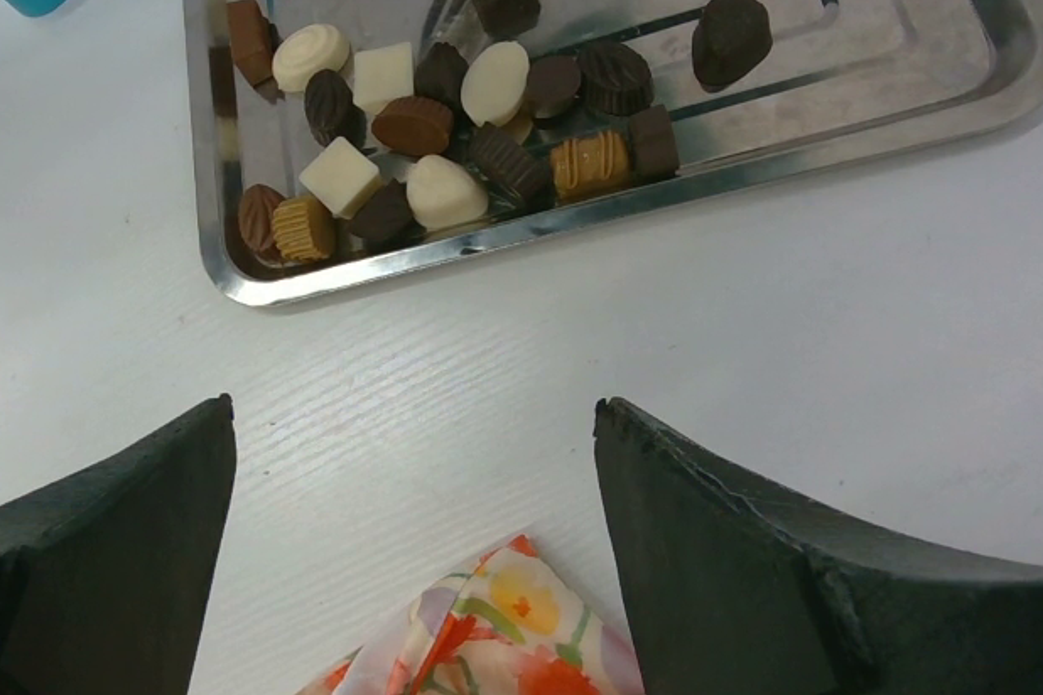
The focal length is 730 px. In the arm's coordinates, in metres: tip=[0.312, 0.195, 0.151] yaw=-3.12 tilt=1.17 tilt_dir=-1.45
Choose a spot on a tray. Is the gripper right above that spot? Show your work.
Tray: at (922, 49)
Spot straight below the gripper: (505, 470)
Gap right in the picture ≈ 0.168 m
Gap up in the picture ≈ 0.156 m
Picture right, in the arm's axes = (cos(yaw), sin(yaw)) = (cos(-3.12), sin(-3.12)) = (-1.000, -0.022)
Picture up, in the arm's axes = (-sin(yaw), cos(yaw)) = (0.022, -1.000)
Move = gap right * picture right + gap up * picture up = 0.168 * (-1.000, -0.022) + 0.156 * (0.022, -1.000) = (-0.165, -0.160) m
New position = tip + move = (0.312, 0.195) + (-0.165, -0.160) = (0.147, 0.035) m
Length of the move = sqrt((-0.165)^2 + (-0.160)^2) = 0.230 m
Lined up (within 0.02 m)? 0.230 >= 0.02, so no
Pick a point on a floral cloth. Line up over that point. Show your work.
Floral cloth: at (515, 663)
Spot straight below the gripper: (505, 470)
Gap right in the picture ≈ 0.003 m
Gap up in the picture ≈ -0.068 m
Picture right, in the arm's axes = (cos(yaw), sin(yaw)) = (cos(-3.12), sin(-3.12)) = (-1.000, -0.022)
Picture up, in the arm's axes = (-sin(yaw), cos(yaw)) = (0.022, -1.000)
Move = gap right * picture right + gap up * picture up = 0.003 * (-1.000, -0.022) + (-0.068) * (0.022, -1.000) = (-0.004, 0.068) m
New position = tip + move = (0.312, 0.195) + (-0.004, 0.068) = (0.308, 0.263) m
Length of the move = sqrt((-0.004)^2 + 0.068^2) = 0.068 m
Lined up before the move (within 0.02 m)? 0.068 >= 0.02, so no
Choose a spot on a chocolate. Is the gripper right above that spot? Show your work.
Chocolate: at (615, 66)
Spot straight below the gripper: (505, 470)
Gap right in the picture ≈ 0.052 m
Gap up in the picture ≈ 0.160 m
Picture right, in the arm's axes = (cos(yaw), sin(yaw)) = (cos(-3.12), sin(-3.12)) = (-1.000, -0.022)
Picture up, in the arm's axes = (-sin(yaw), cos(yaw)) = (0.022, -1.000)
Move = gap right * picture right + gap up * picture up = 0.052 * (-1.000, -0.022) + 0.160 * (0.022, -1.000) = (-0.048, -0.161) m
New position = tip + move = (0.312, 0.195) + (-0.048, -0.161) = (0.264, 0.034) m
Length of the move = sqrt((-0.048)^2 + (-0.161)^2) = 0.168 m
Lined up (within 0.02 m)? 0.168 >= 0.02, so no
